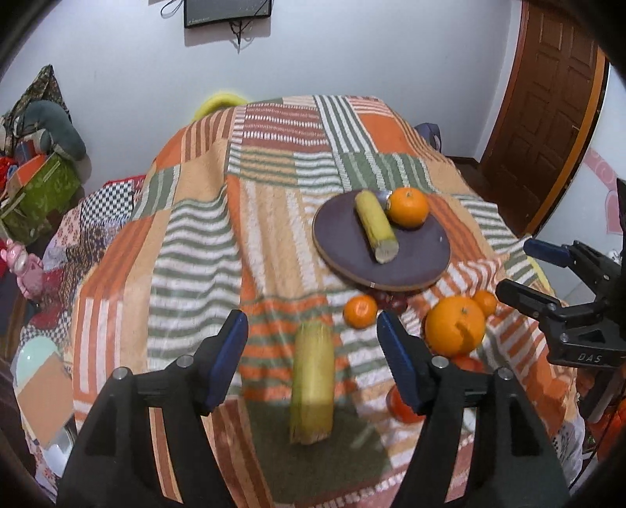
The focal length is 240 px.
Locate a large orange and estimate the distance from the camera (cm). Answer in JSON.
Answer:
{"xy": [454, 326], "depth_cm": 19.2}

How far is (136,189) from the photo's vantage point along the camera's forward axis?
0.56 meters

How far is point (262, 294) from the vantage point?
0.24 metres

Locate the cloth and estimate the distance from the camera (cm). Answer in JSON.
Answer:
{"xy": [204, 242], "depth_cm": 30.4}

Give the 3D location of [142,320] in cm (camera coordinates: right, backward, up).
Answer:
(-19.1, -20.9, -7.6)

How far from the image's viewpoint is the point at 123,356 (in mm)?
179

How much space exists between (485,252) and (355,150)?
1.058 feet

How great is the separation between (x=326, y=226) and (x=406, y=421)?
0.25m

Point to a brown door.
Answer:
(548, 117)

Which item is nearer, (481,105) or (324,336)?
(324,336)

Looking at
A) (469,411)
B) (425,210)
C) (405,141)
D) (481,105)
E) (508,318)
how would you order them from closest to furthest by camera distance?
(469,411) < (508,318) < (425,210) < (405,141) < (481,105)

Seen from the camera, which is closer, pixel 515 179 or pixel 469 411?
pixel 469 411

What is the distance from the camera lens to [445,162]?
51.9 centimetres

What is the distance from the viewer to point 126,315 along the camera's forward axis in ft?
0.66

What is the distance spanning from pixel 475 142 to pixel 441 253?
214.9cm

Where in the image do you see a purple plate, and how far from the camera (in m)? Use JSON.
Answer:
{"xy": [415, 266], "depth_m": 0.289}

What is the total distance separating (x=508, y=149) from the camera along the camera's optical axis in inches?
54.71

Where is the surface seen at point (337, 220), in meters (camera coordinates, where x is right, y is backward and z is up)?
(0.031, -0.329, 0.044)

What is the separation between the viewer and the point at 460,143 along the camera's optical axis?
1646 mm

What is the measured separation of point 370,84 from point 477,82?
3.283ft

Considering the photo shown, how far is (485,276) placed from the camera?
26.7 cm
